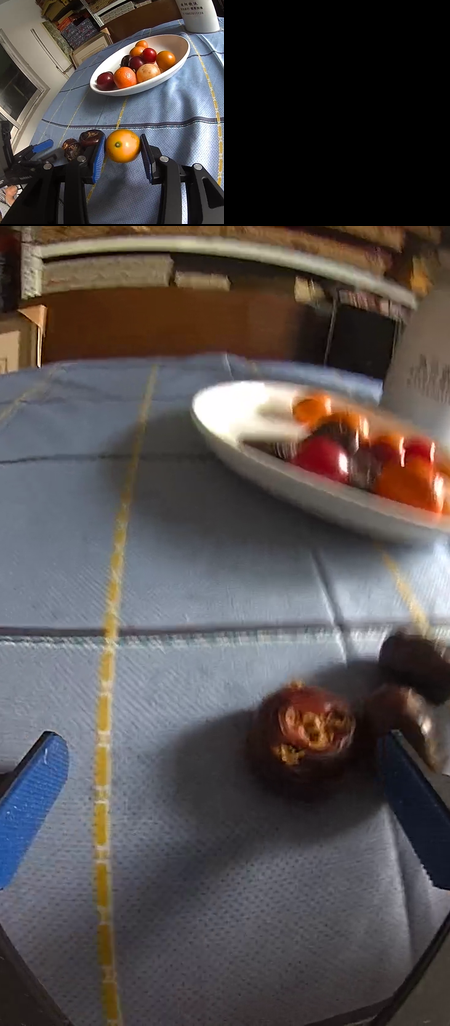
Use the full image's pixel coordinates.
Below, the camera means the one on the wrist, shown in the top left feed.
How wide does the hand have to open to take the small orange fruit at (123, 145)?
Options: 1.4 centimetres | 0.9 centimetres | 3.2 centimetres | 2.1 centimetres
3.2 centimetres
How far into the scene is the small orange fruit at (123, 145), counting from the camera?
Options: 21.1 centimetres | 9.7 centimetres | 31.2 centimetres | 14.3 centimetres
9.7 centimetres
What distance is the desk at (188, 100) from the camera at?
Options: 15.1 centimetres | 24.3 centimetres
15.1 centimetres
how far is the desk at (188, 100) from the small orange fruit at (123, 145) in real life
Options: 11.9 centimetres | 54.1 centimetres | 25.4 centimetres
11.9 centimetres
